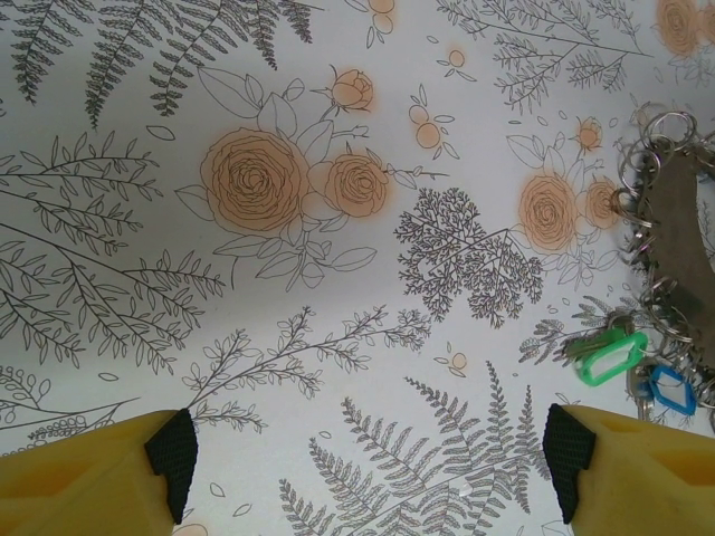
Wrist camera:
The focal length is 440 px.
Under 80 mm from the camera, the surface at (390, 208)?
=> No
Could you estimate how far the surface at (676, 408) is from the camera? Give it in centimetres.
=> 25.0 cm
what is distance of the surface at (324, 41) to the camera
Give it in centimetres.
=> 17.7 cm
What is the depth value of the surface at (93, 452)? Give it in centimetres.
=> 7.2 cm
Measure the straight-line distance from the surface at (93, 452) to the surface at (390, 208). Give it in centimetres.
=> 13.9 cm
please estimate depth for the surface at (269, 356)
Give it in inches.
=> 6.4 in
